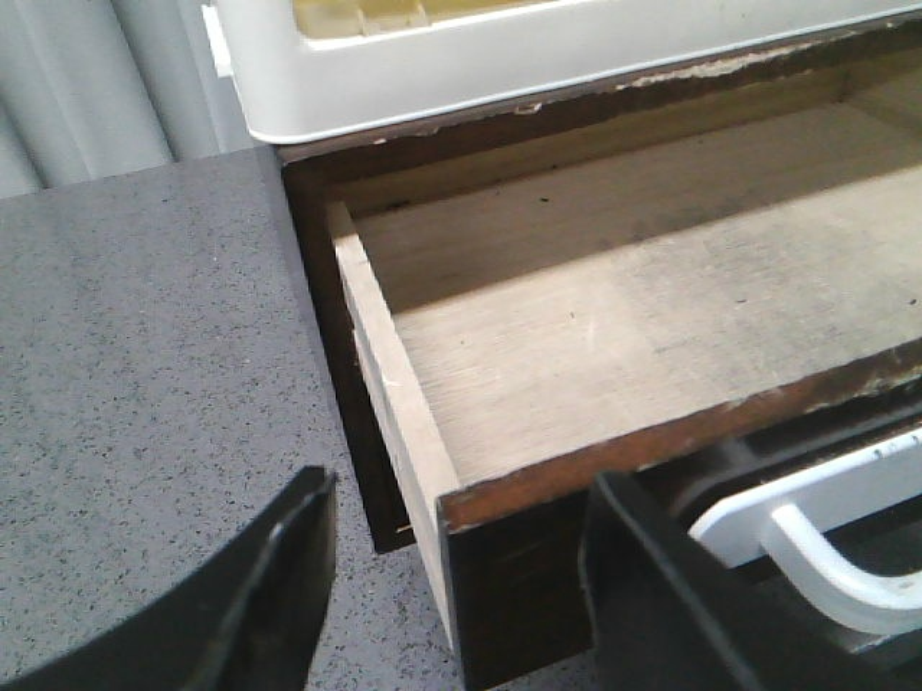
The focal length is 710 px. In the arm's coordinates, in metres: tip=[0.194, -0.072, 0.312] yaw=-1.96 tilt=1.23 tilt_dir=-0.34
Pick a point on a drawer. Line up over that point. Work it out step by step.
Drawer: at (625, 291)
Spot straight below the gripper: below the picture
Error right in the picture ≈ 0.061 m
Error up in the picture ≈ 0.169 m
Picture right, in the arm's axes = (cos(yaw), sin(yaw)) = (cos(-1.96), sin(-1.96)) = (-0.379, -0.925)
Picture up, in the arm's axes = (-sin(yaw), cos(yaw)) = (0.925, -0.379)
Move = error right × picture right + error up × picture up = 0.061 × (-0.379, -0.925) + 0.169 × (0.925, -0.379) = (0.133, -0.120) m
New position = tip + move = (0.194, -0.072) + (0.133, -0.120) = (0.327, -0.192) m
Length of the move = √(0.133² + (-0.120)²) = 0.179 m
Already lined up (within 0.02 m)? 0.179 ≥ 0.02, so no
